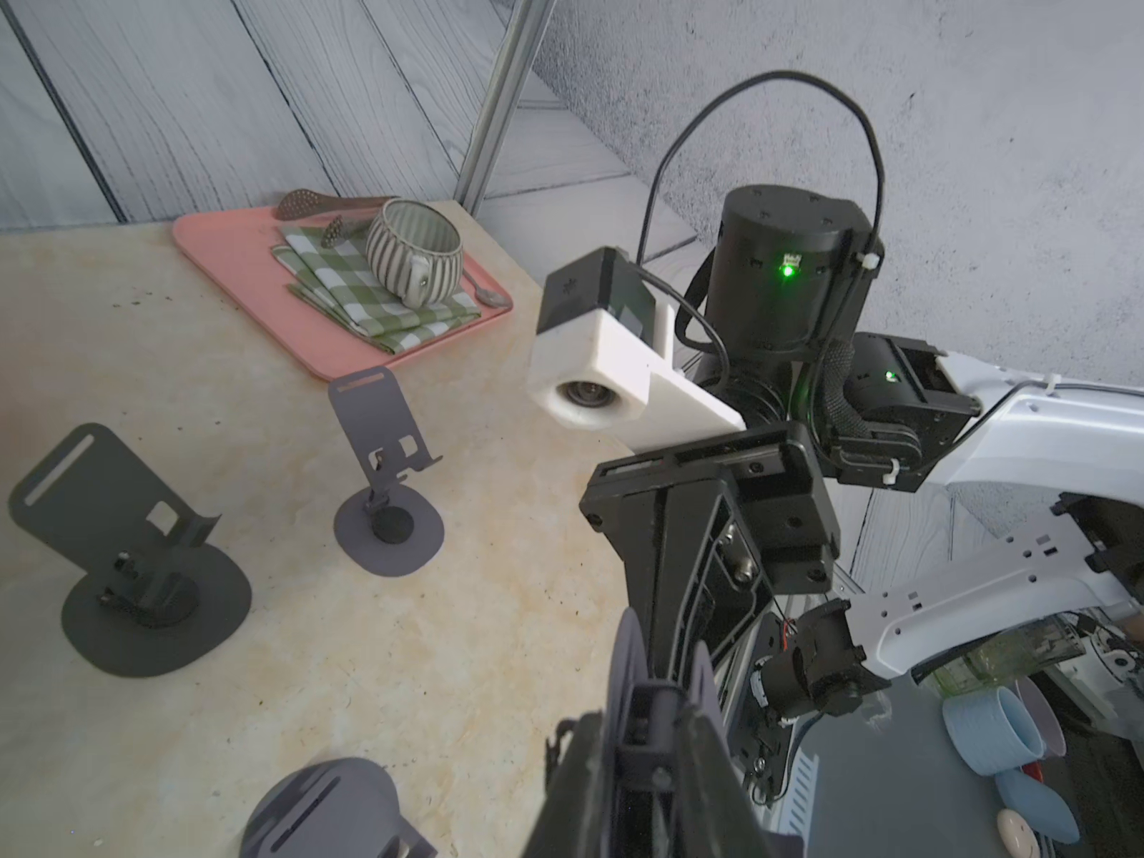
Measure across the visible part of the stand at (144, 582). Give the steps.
Physical span ≈ 14.9 cm
Edges: (72, 431), (184, 665)
Span in the image = √((184 - 72)² + (665 - 431)²) = 259 px
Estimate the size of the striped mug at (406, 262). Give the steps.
Physical span ≈ 10.7 cm
Edges: (385, 289), (445, 217)
Span in the image = √((445 - 385)² + (289 - 217)²) = 94 px
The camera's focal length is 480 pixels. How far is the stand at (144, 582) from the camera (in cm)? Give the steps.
Distance = focal length × physical span / span in the image = 480 × 14.9 / 259 = 27.6 cm
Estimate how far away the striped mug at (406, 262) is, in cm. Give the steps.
Distance = focal length × physical span / span in the image = 480 × 10.7 / 94 = 54.6 cm
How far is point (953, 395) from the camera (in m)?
0.246
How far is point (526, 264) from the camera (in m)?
0.805
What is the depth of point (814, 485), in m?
0.179
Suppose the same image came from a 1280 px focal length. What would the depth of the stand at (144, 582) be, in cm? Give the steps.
Distance = focal length × physical span / span in the image = 1280 × 14.9 / 259 = 73.6 cm
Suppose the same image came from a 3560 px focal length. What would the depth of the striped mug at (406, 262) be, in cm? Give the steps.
Distance = focal length × physical span / span in the image = 3560 × 10.7 / 94 = 405.2 cm
